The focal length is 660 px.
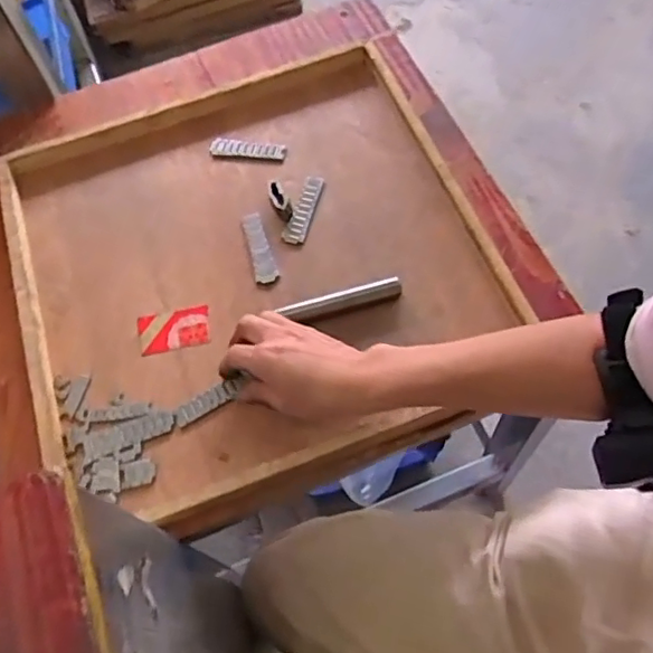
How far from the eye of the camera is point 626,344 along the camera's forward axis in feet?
1.296

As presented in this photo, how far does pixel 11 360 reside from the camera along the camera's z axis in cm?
58.6

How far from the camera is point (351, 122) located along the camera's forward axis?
665 millimetres

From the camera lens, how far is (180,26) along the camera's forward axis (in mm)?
1445

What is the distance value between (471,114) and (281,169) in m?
0.803

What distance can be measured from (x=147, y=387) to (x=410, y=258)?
25.1cm

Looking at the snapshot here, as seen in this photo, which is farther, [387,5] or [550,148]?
[387,5]

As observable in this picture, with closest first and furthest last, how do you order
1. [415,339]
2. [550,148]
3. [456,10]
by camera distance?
[415,339], [550,148], [456,10]

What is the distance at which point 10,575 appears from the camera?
29.2cm

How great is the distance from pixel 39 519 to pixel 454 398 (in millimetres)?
267

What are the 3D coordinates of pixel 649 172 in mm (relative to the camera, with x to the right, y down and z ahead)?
(611, -291, 1245)

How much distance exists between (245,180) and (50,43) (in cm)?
56.5

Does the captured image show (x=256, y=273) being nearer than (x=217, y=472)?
No

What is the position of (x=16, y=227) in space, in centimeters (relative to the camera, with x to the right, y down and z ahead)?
(-28.6, -9.1, 61.1)

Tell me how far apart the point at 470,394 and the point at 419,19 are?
1.208m

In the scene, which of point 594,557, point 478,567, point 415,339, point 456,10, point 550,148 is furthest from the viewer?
point 456,10

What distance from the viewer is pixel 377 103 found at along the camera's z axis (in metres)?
0.669

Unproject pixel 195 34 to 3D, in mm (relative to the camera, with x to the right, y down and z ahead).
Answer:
(-296, -659, 1485)

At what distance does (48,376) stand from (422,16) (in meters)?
1.206

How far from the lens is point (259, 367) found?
48.1 cm

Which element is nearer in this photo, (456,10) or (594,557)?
(594,557)

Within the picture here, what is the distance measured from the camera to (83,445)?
1.735ft

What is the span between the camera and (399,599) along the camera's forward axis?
53.2 cm
